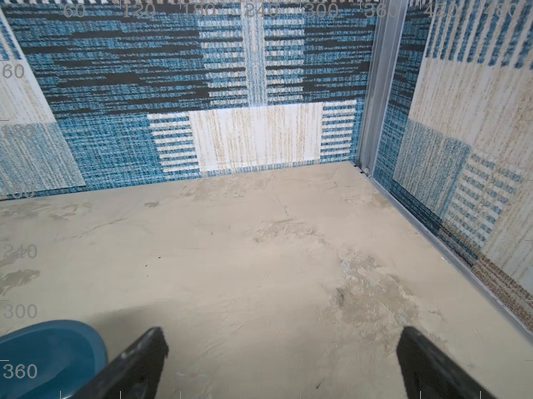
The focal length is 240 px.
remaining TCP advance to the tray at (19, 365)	1.4 inches
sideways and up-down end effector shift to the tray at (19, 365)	6.7 inches left, 2.7 inches down
